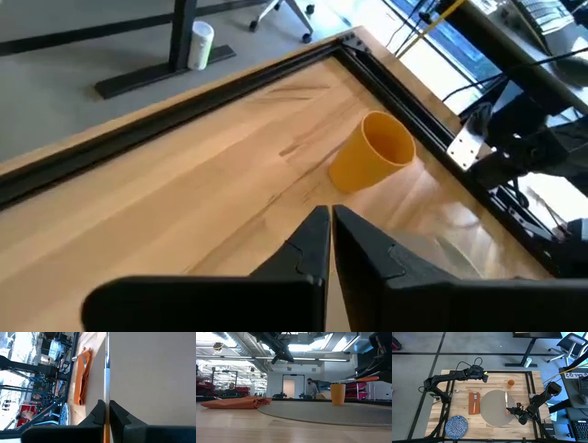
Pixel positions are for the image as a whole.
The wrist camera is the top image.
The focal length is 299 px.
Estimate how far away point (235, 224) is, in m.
0.331
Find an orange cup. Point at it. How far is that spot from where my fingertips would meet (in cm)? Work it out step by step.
Where the fingertips would meet: at (323, 221), depth ≈ 11.0 cm
Orange cup: at (373, 151), depth ≈ 33.5 cm
Forward = object depth - fingertip depth = 33.5 - 11.0 = 22.5 cm
Right of the fingertips ≈ 7.6 cm
Down from the fingertips ≈ -3.9 cm
Total distance = √(forward² + right² + down²) = √(22.5² + 7.6² + (-3.9)²) = 24.1 cm
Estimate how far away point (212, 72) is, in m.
1.568
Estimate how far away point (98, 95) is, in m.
1.236
